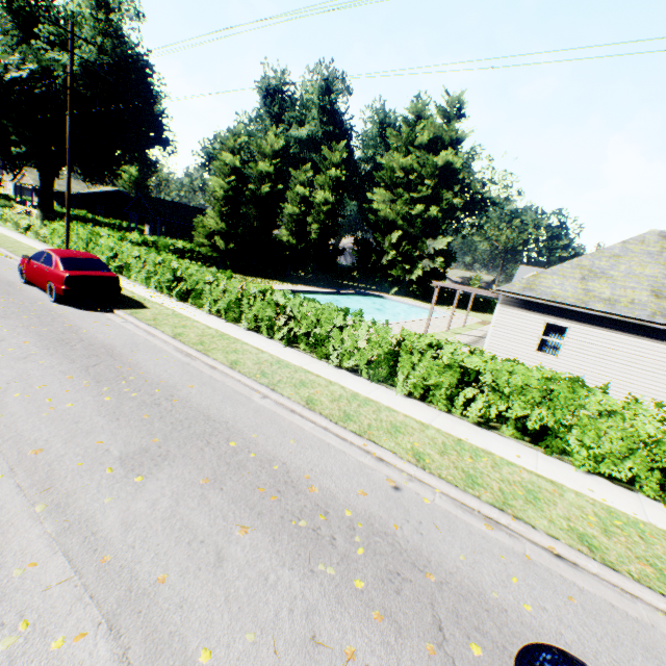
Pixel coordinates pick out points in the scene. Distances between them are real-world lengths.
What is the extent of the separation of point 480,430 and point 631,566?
3.60 metres

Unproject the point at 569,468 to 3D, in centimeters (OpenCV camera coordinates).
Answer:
(507, 291, 713)

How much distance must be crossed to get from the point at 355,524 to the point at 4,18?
153ft

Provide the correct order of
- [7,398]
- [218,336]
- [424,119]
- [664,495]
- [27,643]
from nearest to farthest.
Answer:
[27,643]
[7,398]
[664,495]
[218,336]
[424,119]

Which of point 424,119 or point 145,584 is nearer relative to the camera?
point 145,584

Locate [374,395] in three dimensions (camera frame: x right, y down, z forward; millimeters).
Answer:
(1093, 1673, 8852)

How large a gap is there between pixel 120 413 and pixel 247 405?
2.31 metres

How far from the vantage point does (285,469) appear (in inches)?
211

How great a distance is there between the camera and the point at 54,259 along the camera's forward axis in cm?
1145

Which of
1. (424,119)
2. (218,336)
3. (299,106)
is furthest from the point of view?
(299,106)

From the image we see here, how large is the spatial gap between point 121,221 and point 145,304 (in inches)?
1983

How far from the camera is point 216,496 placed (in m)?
4.52

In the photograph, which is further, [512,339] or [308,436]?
[512,339]

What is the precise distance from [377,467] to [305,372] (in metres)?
4.12

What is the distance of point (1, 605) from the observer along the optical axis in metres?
2.87

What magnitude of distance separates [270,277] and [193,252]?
7517 millimetres

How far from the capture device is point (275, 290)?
42.3 ft

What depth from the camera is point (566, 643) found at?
355cm

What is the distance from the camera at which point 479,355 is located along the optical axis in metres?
8.91

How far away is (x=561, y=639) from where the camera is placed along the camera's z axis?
11.8 ft

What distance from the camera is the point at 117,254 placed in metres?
19.5

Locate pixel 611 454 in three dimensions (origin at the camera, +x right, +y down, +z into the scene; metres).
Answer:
(5.64, 2.46, 6.75)

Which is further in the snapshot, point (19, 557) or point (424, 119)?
point (424, 119)
